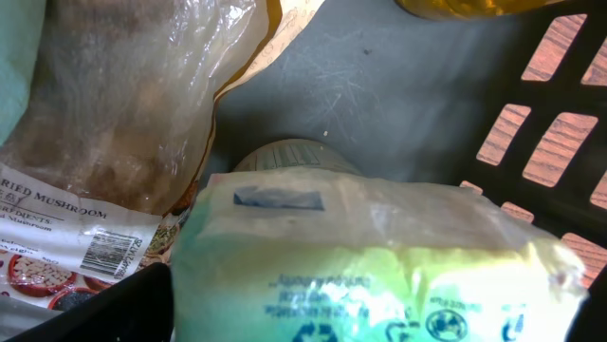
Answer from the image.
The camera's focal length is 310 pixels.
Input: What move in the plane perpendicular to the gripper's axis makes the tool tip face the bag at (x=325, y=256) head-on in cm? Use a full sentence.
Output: The alignment correction needed for the bag at (x=325, y=256) in the tool frame is 0.5 centimetres to the right and 3.6 centimetres up.
